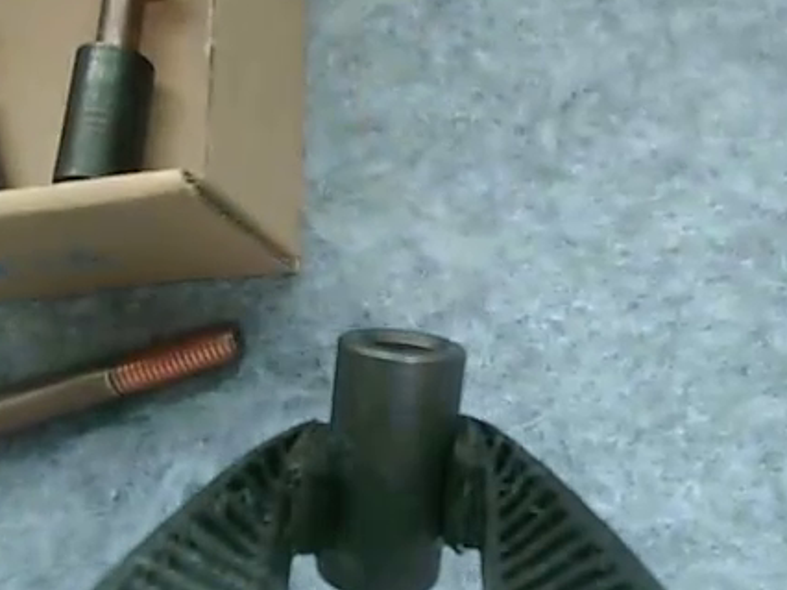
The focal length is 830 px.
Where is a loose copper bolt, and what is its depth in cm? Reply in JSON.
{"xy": [71, 396], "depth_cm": 18.4}
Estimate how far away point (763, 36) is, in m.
0.183
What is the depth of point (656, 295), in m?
0.173
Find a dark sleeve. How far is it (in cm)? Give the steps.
Position in the image: (396, 396)
Endpoints: (333, 456), (448, 473)
Size in pixels = √((448 − 333)² + (473 − 456)²) = 116 px
Real size ≈ 1.6 cm
Depth = focal length × real size ÷ size in pixels = 830 × 1.6 ÷ 116 = 11.4 cm
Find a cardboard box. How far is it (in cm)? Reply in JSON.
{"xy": [257, 61], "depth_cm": 17.3}
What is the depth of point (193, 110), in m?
0.206
